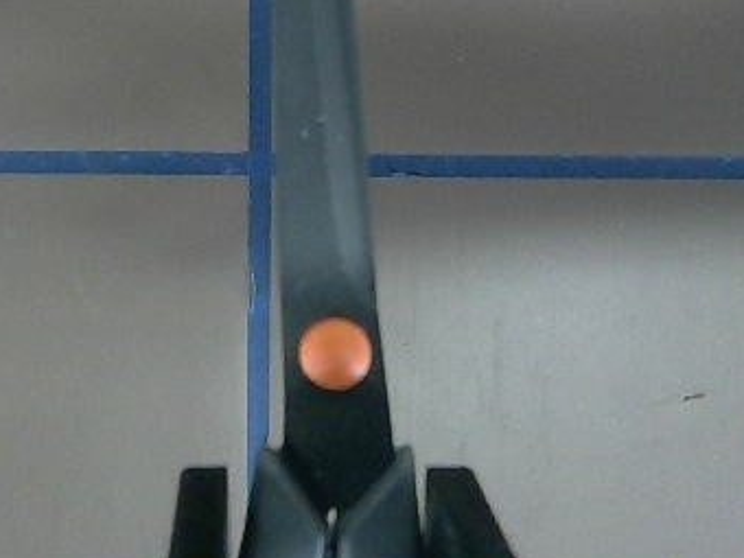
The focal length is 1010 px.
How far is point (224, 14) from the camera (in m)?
0.429
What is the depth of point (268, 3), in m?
0.430
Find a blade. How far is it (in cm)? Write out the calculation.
Position in the image: (335, 429)
Edges: (277, 136), (362, 129)
Apparent span = sqrt((362 - 277)^2 + (136 - 129)^2) = 85 px
Real span ≈ 1.2 cm
Distance from the camera = focal length * real span / apparent span = 1010 * 1.2 / 85 = 14.3 cm
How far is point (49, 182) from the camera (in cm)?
43.7
